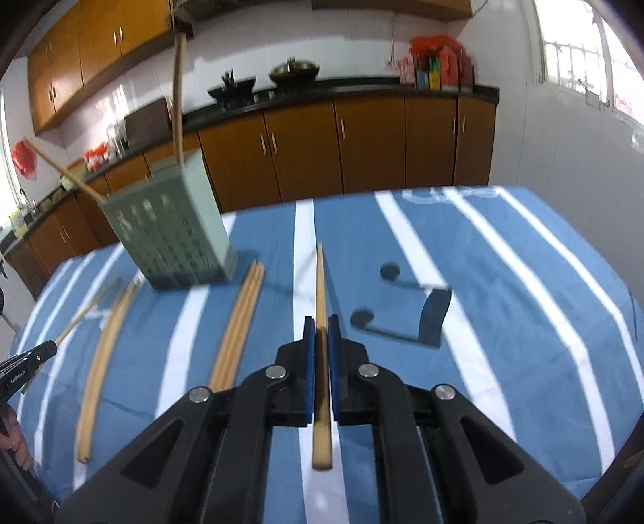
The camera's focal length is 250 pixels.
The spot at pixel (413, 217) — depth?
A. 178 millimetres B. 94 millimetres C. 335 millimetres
C

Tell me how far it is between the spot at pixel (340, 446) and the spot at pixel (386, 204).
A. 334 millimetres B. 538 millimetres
A

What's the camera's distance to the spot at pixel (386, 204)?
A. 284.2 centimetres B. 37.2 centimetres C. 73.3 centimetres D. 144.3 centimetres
B

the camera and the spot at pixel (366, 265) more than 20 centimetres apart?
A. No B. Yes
B

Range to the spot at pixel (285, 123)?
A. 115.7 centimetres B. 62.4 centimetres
A

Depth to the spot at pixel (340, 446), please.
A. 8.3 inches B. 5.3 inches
B

